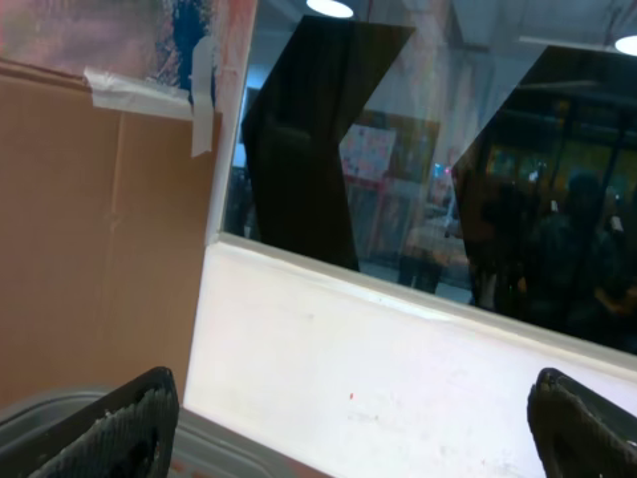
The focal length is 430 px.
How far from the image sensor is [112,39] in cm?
57.2

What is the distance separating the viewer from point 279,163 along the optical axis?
2.739 ft

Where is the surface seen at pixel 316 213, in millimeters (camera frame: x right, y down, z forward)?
(-2, -48, 812)

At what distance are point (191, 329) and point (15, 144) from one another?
48.9 centimetres

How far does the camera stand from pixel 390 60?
734 millimetres

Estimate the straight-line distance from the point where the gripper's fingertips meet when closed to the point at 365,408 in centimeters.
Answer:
71.7

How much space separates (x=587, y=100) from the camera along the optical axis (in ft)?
2.03

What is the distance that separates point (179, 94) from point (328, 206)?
30.9 centimetres

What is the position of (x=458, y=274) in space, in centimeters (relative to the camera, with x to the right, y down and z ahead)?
(23.8, 6.0, 71.6)

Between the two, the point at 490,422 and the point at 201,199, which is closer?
the point at 490,422

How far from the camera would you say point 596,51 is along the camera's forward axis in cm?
60.8

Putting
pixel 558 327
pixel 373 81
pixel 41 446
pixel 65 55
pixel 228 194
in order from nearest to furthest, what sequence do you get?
pixel 41 446
pixel 65 55
pixel 558 327
pixel 373 81
pixel 228 194

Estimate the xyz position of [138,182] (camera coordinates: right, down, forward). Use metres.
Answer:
(-0.269, -0.085, 0.669)

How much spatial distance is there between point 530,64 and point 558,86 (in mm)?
56

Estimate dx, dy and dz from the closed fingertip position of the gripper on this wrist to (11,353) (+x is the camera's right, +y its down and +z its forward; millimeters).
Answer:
(-383, 108, 460)

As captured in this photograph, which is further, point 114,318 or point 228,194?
point 228,194

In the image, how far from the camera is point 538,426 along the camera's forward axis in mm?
88

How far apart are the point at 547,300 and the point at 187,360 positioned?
0.69m

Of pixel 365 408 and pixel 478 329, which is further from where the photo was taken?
pixel 365 408

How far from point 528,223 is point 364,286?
0.29 metres

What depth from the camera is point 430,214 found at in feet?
2.38

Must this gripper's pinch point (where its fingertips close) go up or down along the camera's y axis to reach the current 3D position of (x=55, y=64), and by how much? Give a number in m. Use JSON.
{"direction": "up", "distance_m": 0.235}

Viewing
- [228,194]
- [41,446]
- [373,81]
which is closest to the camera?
[41,446]

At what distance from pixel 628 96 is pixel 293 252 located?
1.979ft

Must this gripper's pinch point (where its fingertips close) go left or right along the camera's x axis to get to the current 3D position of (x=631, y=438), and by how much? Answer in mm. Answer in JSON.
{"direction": "right", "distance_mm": 40}

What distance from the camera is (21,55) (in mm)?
483

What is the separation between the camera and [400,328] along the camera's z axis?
72.2 cm
